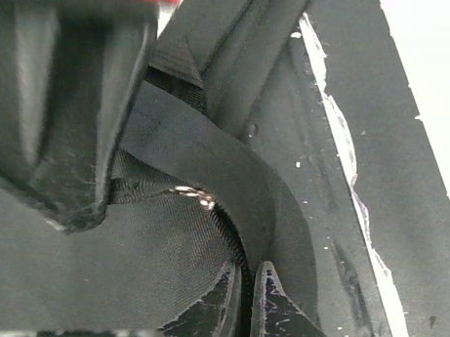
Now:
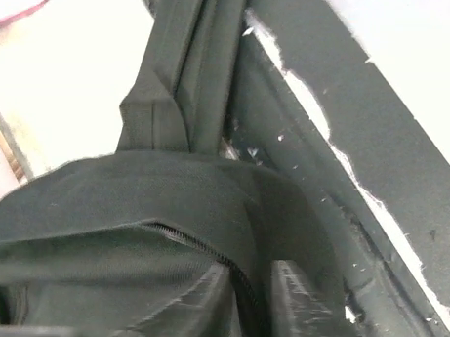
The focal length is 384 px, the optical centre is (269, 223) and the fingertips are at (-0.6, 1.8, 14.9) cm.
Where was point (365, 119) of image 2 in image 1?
[397, 178]
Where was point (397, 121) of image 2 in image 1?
[429, 191]
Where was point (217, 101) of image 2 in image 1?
[246, 100]
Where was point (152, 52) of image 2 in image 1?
[189, 13]
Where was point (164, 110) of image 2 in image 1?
[184, 91]
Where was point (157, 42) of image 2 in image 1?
[196, 6]
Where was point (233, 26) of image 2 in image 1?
[284, 26]
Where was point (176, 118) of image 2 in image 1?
[196, 102]
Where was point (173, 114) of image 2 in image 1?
[193, 98]
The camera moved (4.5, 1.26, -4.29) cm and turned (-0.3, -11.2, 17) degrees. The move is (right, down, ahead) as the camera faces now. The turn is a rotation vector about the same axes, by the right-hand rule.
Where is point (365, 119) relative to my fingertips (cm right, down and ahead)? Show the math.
In image 1: (397, 178)
Lens distortion: small
Corrected for the turn = (397, 178) rotated by (0.3, 11.2, -17) degrees = (465, 122)
Shift in x = 465 − 365 = 100 px
Pixels from centre = 465 − 269 = 196 px
Depth = (focal length × move right − pixels from centre × move ahead) / shift = (384 × 4.5 − 196 × (-4.29)) / 100 = (1728 − (-840.84)) / 100 = 2568.84 / 100 = 25.7 cm
Right of the camera = (x − centre x) × depth / focal length = (365 − 269) × 25.7 / 384 = 6.4 cm
Down from the camera = (y − centre y) × depth / focal length = (119 − 223) × 25.7 / 384 = -7.0 cm
From the fingertips = (right, down, depth) − fingertips = (6.4, -7.0, 25.7) − (-0.6, 1.8, 14.9) = (7.0, -8.8, 10.8) cm
Between the fingers? no
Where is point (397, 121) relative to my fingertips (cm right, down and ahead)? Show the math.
In image 1: (429, 191)
Lens distortion: small
Corrected for the turn = (429, 191) rotated by (0.3, 11.2, -17) degrees = (506, 123)
Shift in x = 506 − 397 = 109 px
Pixels from centre = 506 − 269 = 237 px
Depth = (focal length × move right − pixels from centre × move ahead) / shift = (384 × 4.5 − 237 × (-4.29)) / 109 = (1728 − (-1016.73)) / 109 = 2744.73 / 109 = 25.2 cm
Right of the camera = (x − centre x) × depth / focal length = (397 − 269) × 25.2 / 384 = 8.4 cm
Down from the camera = (y − centre y) × depth / focal length = (121 − 223) × 25.2 / 384 = -6.7 cm
From the fingertips = (right, down, depth) − fingertips = (8.4, -6.7, 25.2) − (-0.6, 1.8, 14.9) = (9.0, -8.5, 10.3) cm
Between the fingers? no
